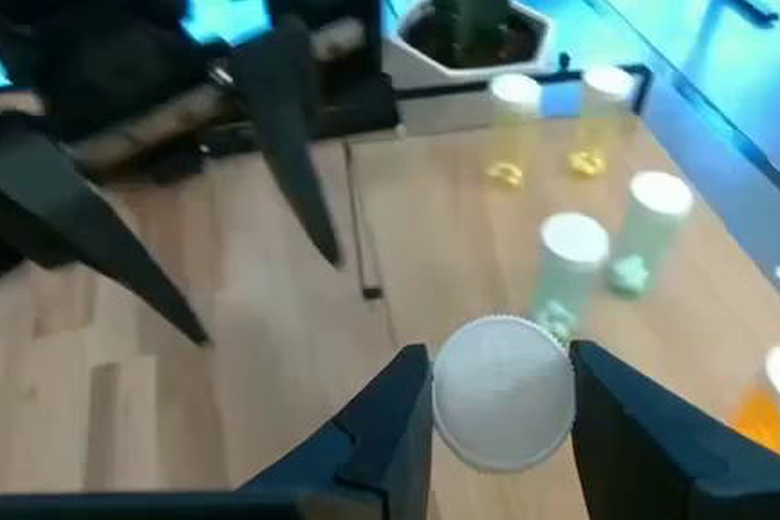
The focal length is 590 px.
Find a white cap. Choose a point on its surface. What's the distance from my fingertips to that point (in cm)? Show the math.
Where the fingertips would meet: pixel (504, 367), depth: about 10.9 cm
White cap: pixel (501, 369), depth: about 10.0 cm
Ahead = object depth - fingertip depth = 10.0 - 10.9 = -0.9 cm
Right of the fingertips: about -0.1 cm
Down from the fingertips: about -0.1 cm
Distance = sqrt(ahead^2 + right^2 + down^2) = sqrt((-0.9)^2 + (-0.1)^2 + (-0.1)^2) = 0.9 cm
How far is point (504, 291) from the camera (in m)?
0.294
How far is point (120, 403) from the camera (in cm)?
40.2
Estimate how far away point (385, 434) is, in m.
0.070
